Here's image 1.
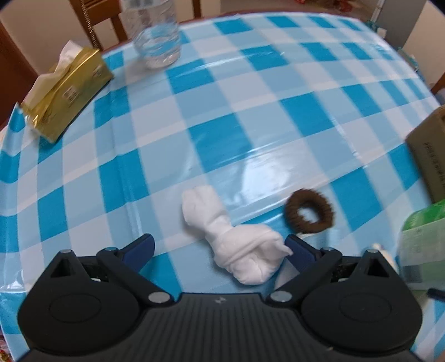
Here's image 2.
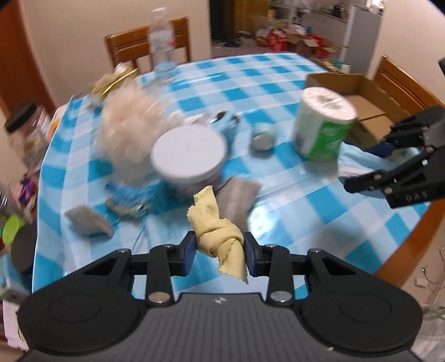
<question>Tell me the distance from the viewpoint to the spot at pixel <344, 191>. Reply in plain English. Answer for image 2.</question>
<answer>Somewhere near 31.1 centimeters.</answer>
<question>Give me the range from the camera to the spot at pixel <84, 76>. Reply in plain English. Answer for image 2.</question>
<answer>Depth: 154.2 centimeters.</answer>
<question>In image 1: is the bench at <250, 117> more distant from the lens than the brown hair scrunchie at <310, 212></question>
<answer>Yes</answer>
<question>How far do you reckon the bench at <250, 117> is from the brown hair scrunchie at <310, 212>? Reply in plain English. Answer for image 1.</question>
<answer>Best guess: 12.0 centimeters.</answer>
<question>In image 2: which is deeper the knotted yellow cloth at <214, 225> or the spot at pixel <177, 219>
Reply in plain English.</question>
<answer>I think the spot at pixel <177, 219>.</answer>
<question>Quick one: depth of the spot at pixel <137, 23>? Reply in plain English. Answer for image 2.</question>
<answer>Close to 138.7 centimeters.</answer>
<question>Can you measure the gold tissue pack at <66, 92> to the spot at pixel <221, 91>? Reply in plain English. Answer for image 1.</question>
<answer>Close to 20.8 centimeters.</answer>
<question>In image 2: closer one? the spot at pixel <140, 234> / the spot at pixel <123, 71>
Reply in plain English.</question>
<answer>The spot at pixel <140, 234> sits closer.</answer>
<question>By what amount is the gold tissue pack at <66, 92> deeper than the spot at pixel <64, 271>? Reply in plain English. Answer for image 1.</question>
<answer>About 12.2 centimeters further away.</answer>
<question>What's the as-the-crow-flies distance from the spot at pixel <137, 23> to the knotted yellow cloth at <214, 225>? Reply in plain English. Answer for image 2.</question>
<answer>Straight line: 215.3 centimeters.</answer>
